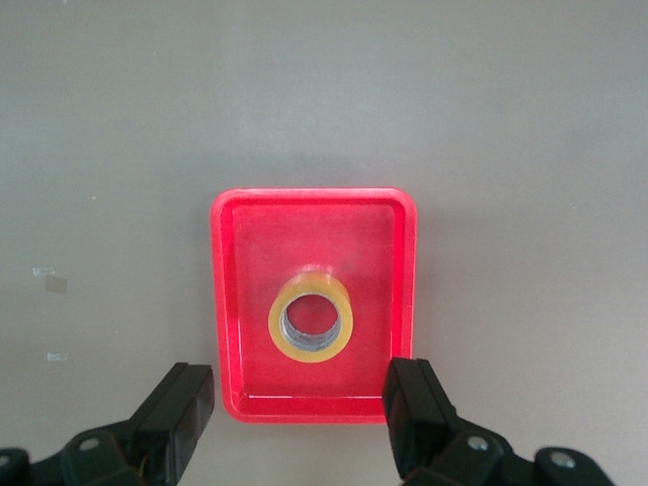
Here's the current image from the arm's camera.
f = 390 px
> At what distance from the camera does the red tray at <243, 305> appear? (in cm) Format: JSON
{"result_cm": 55.6}
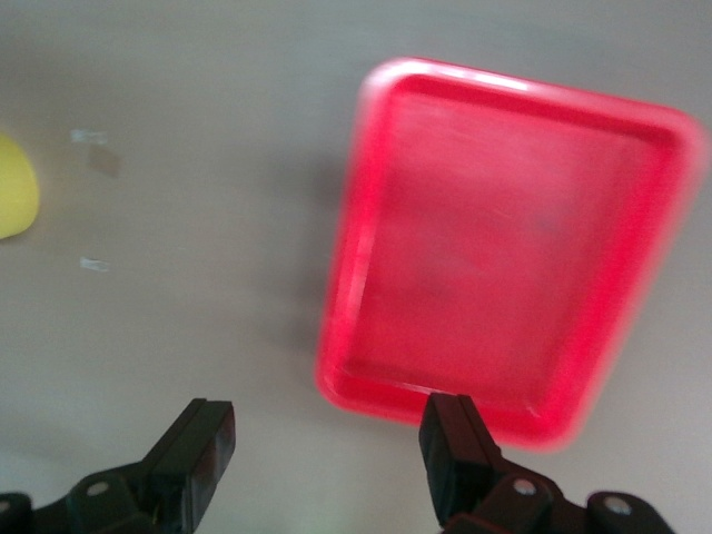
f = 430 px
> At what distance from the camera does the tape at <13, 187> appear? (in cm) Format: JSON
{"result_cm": 40.3}
